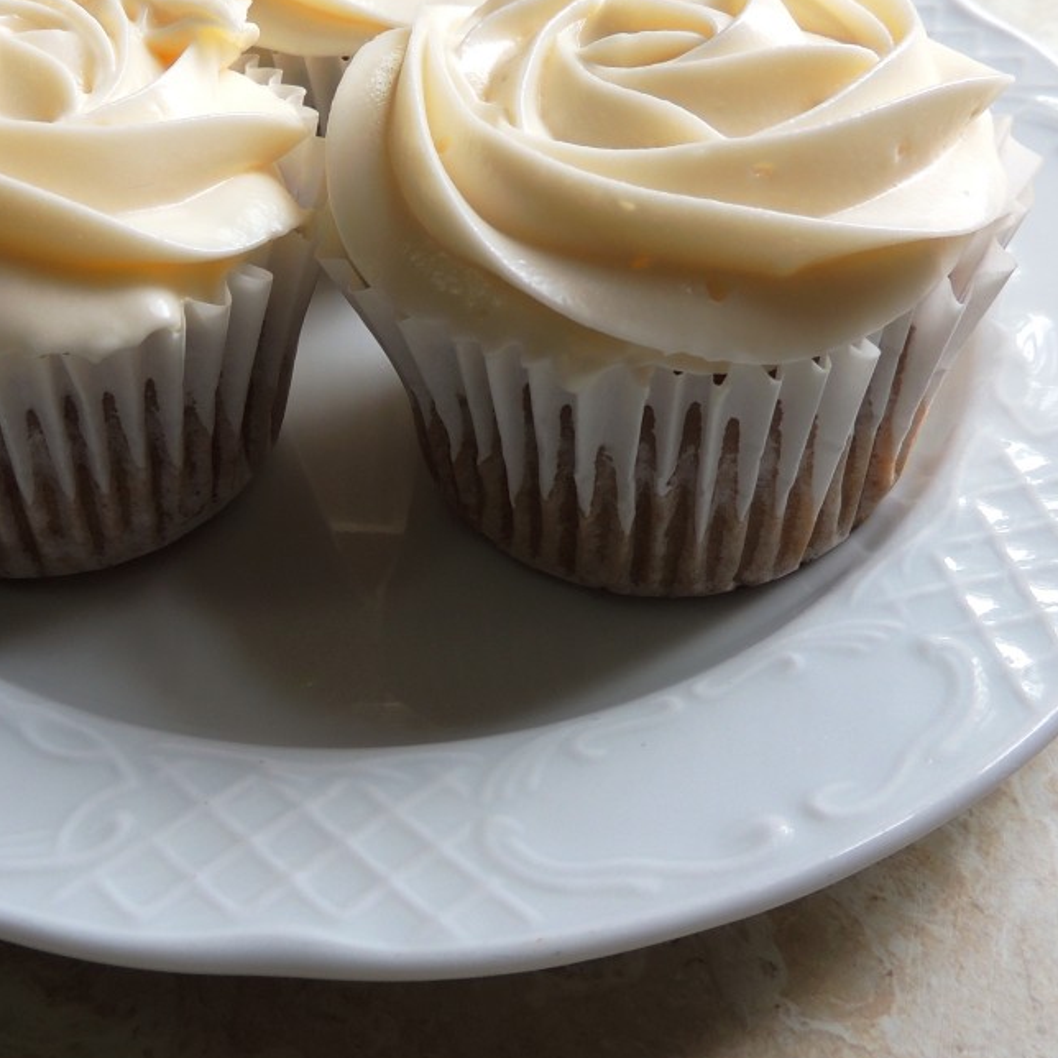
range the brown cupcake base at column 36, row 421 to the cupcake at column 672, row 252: 7.3 centimetres.
